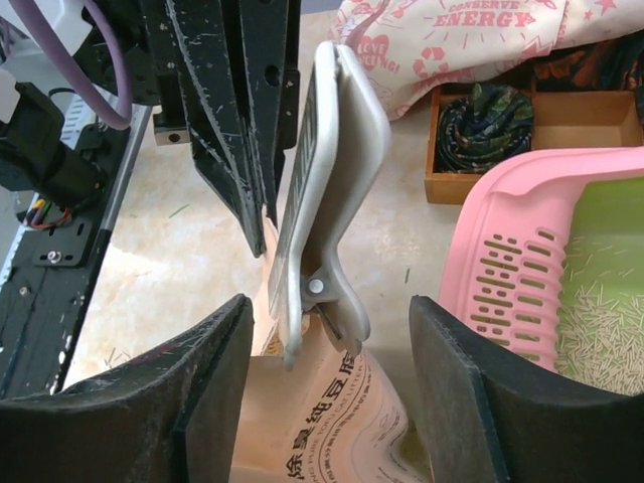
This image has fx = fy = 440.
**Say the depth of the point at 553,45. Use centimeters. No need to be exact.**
I'd say 32 centimeters.

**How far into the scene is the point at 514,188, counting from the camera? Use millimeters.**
Estimated at 291 millimeters.

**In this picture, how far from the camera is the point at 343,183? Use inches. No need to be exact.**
I'd say 4 inches.

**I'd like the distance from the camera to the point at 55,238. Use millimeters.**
Approximately 524 millimeters.

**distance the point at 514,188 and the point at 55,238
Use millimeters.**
They're about 501 millimeters apart.

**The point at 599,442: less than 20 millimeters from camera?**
no

